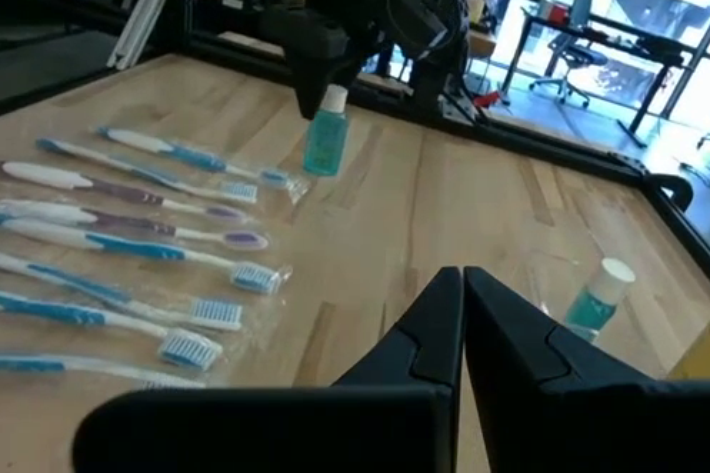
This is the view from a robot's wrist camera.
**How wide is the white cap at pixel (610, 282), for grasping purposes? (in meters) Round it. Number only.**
0.02

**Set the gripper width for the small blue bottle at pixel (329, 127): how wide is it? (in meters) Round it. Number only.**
0.04

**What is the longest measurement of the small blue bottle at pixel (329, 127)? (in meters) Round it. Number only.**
0.09

